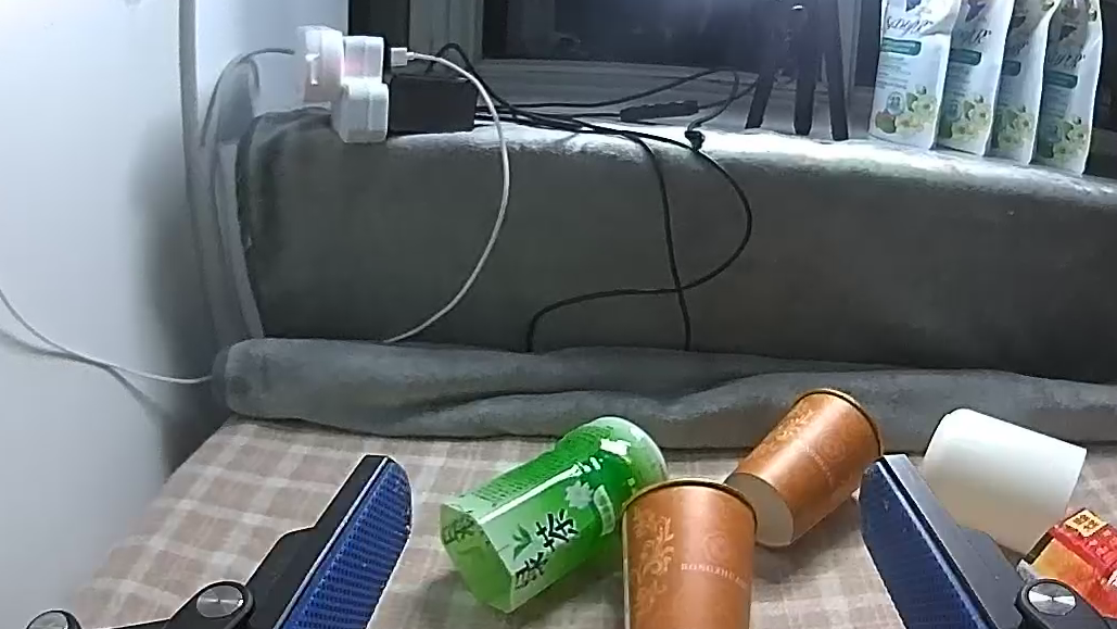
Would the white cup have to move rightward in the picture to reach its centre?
no
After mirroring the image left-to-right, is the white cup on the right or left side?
left
